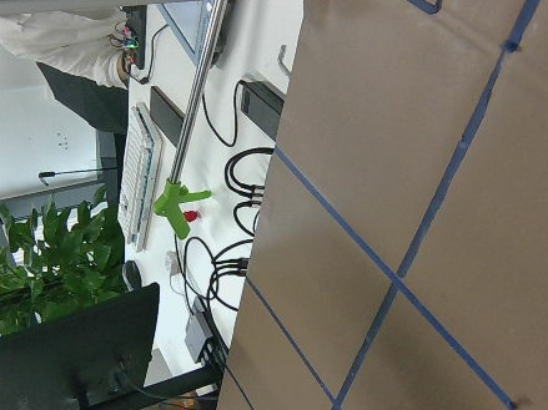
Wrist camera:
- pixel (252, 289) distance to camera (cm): 86.8
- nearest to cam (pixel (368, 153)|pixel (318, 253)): pixel (368, 153)
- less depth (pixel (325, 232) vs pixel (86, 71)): pixel (325, 232)
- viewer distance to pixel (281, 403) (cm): 87.3
